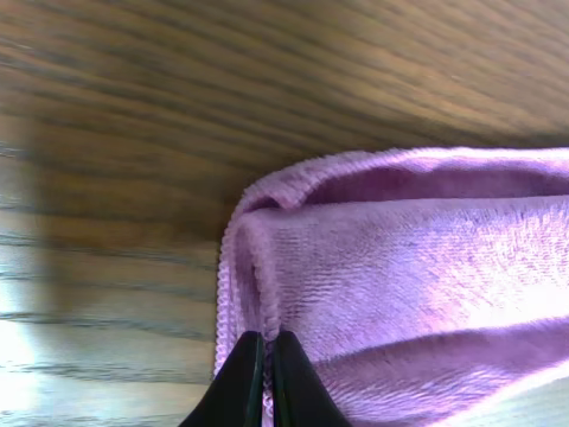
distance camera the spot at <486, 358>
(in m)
0.162 m
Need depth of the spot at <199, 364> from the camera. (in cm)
12.5 cm
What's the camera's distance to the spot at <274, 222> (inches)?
4.4 in
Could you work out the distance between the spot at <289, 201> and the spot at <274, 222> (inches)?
0.4 in
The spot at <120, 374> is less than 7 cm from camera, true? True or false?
False
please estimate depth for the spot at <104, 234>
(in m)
0.105 m
